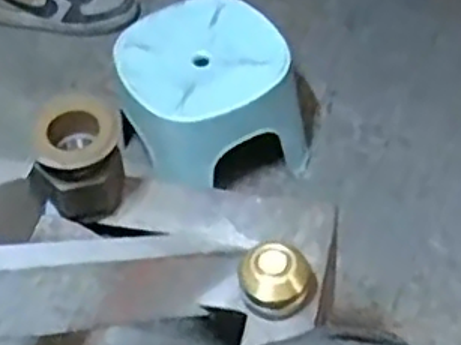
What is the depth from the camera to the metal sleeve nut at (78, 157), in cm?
83.5
